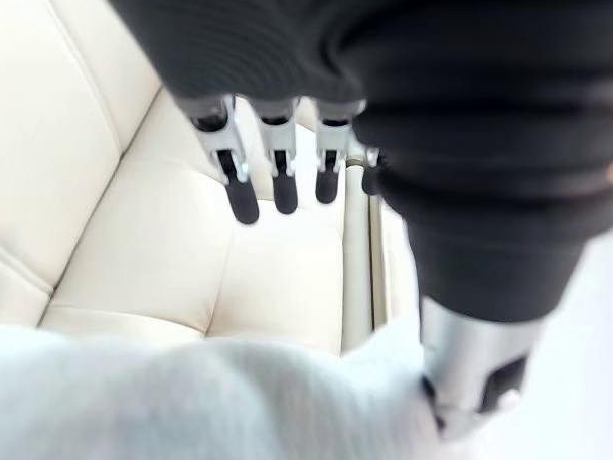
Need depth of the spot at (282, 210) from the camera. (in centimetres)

approximately 18.8 centimetres

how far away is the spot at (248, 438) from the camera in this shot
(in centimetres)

approximately 7.7 centimetres

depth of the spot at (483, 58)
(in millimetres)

approximately 44 millimetres

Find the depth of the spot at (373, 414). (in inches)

approximately 3.0 inches

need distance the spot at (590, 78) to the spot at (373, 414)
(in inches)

approximately 3.1 inches

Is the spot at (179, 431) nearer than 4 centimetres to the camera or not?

nope

